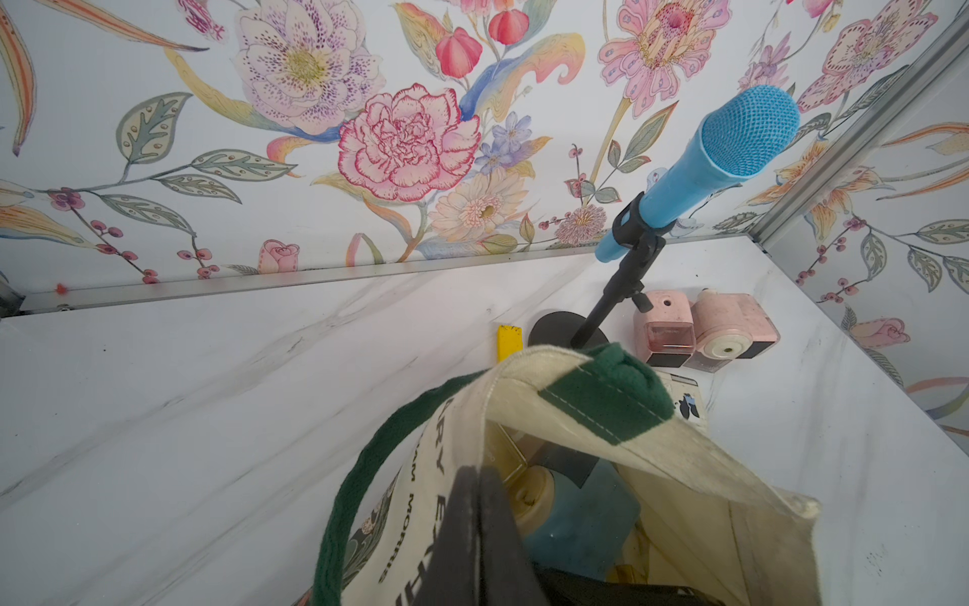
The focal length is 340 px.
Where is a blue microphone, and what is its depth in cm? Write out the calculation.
Pixel: (742, 135)
Edges: (698, 129), (734, 183)
Size in the image = sqrt((734 - 698)^2 + (183 - 129)^2) = 65 px
True size ≈ 4.0 cm
Depth = focal length * true size / size in the image = 340 * 4.0 / 65 = 20.9 cm
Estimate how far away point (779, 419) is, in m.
0.441
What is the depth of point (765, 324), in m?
0.449
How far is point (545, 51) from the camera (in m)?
0.342
